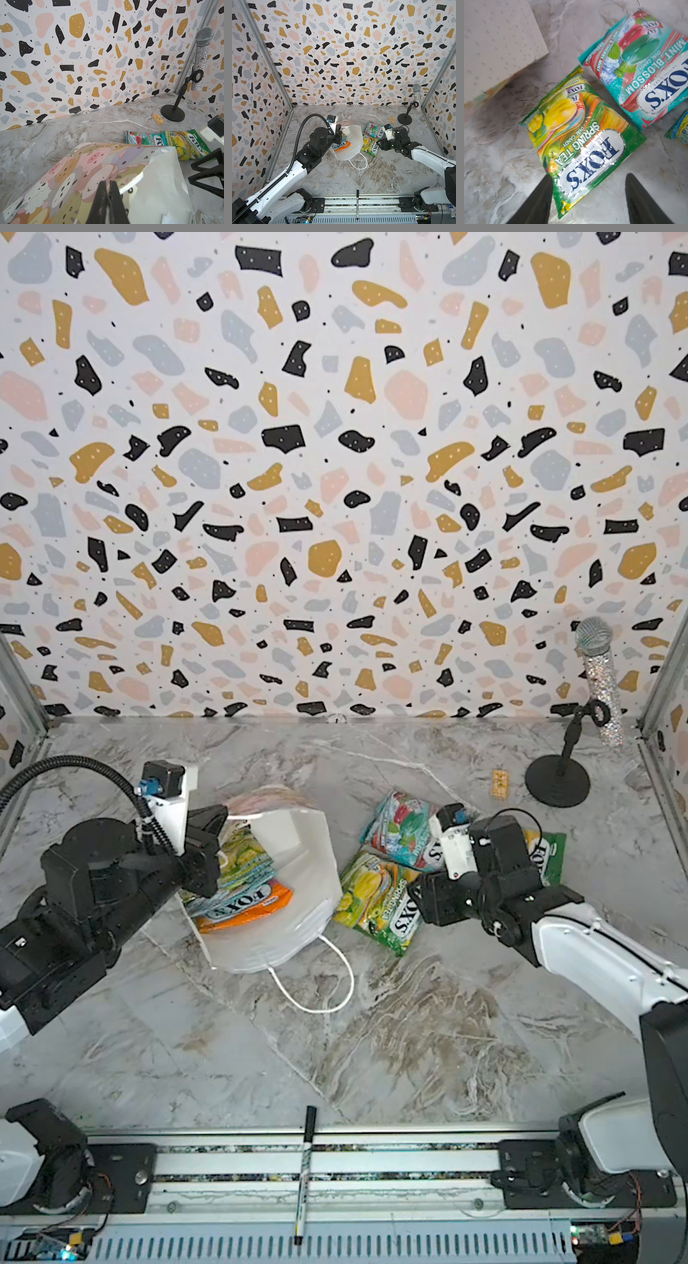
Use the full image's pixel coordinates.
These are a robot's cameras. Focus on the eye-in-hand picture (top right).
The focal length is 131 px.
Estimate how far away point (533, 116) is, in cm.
20.1
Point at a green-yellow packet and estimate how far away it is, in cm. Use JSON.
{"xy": [579, 135], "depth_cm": 17.5}
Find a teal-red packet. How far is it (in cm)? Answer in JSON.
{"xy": [647, 71], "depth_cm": 16.7}
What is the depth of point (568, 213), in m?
0.18
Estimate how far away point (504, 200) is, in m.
0.21
